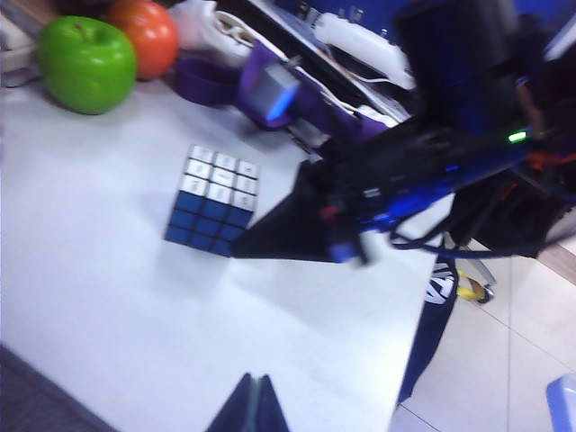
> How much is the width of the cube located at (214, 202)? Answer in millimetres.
Approx. 54 mm
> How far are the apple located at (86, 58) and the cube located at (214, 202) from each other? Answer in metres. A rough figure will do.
Approx. 0.17 m
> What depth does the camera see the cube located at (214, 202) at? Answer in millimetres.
Approx. 289 mm
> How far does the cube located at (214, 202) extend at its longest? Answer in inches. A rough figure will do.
Approx. 3 in
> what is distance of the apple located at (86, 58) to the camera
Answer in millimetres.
Approx. 330 mm
